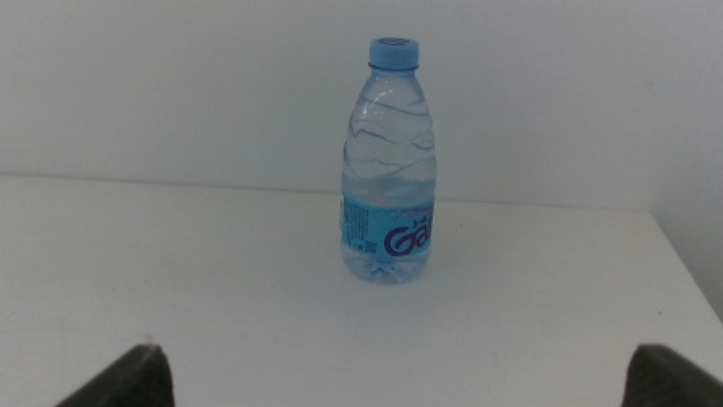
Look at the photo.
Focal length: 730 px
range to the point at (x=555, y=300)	50.7 centimetres.
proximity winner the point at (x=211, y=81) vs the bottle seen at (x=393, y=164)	The bottle seen at (x=393, y=164).
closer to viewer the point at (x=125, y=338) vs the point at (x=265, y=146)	The point at (x=125, y=338).
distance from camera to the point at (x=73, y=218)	58.9 centimetres.
